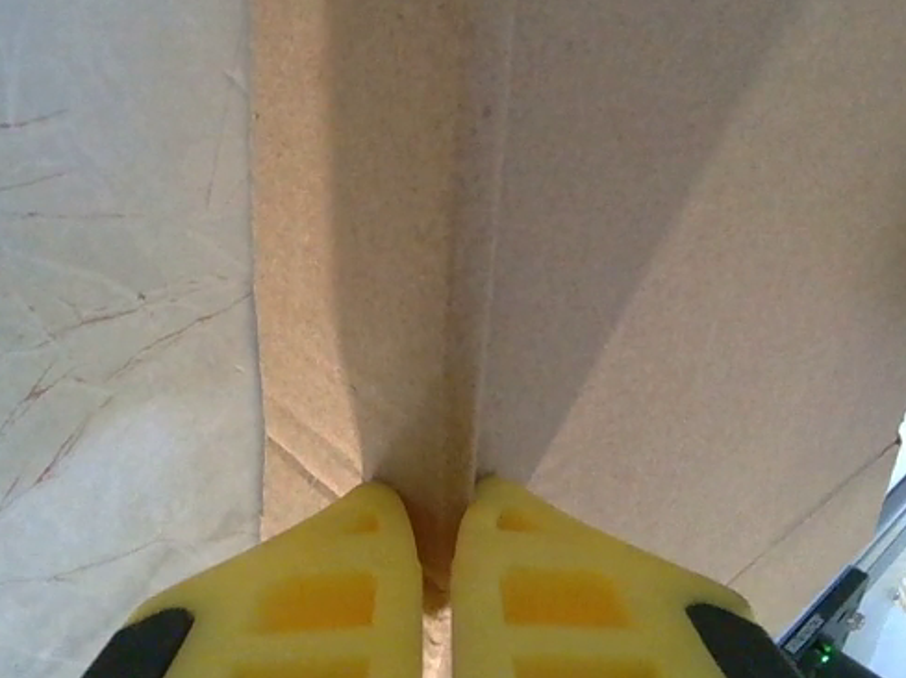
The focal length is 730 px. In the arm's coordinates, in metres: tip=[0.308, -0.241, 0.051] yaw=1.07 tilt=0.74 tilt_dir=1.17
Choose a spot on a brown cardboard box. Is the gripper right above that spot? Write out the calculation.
Brown cardboard box: pixel (679, 176)
Going straight down, the gripper lands at: (351, 464)
Error right in the picture: about 0.042 m
Error up in the picture: about 0.039 m
Picture right, in the arm's axes = (cos(yaw), sin(yaw)) = (cos(1.07), sin(1.07)) = (0.480, 0.877)
Picture up, in the arm's axes = (-sin(yaw), cos(yaw)) = (-0.877, 0.480)
Move = error right * picture right + error up * picture up = 0.042 * (0.480, 0.877) + 0.039 * (-0.877, 0.480) = (-0.014, 0.056) m
New position = tip + move = (0.308, -0.241) + (-0.014, 0.056) = (0.294, -0.185) m
Length of the move = sqrt((-0.014)^2 + 0.056^2) = 0.058 m
Lined up (within 0.02 m)? 0.058 >= 0.02, so no
